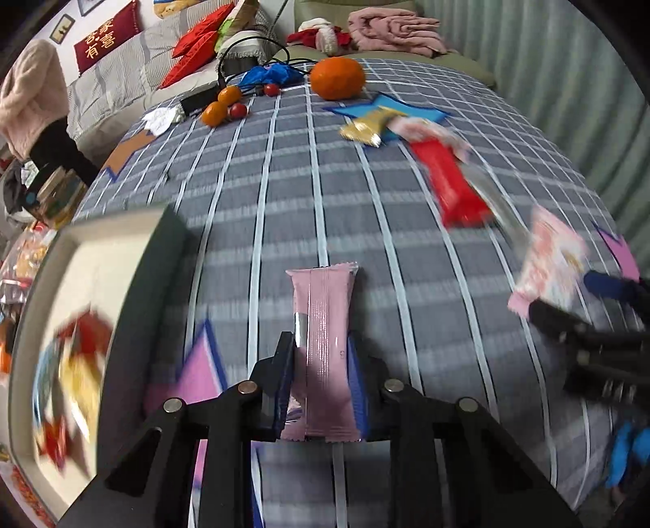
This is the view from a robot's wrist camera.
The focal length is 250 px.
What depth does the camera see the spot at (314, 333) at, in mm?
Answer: 119 millimetres
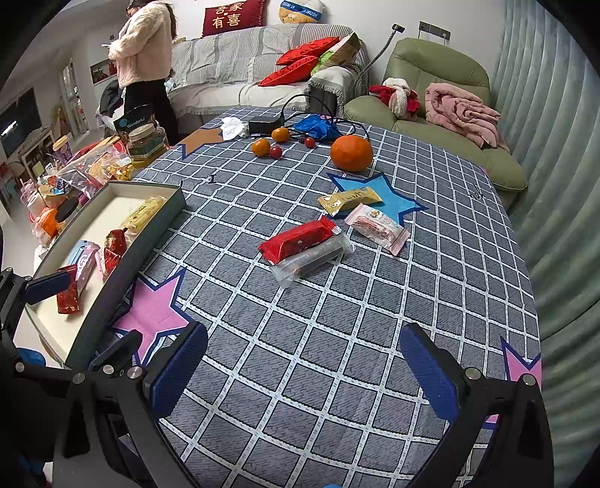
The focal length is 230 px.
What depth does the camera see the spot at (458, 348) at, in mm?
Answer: 193 millimetres
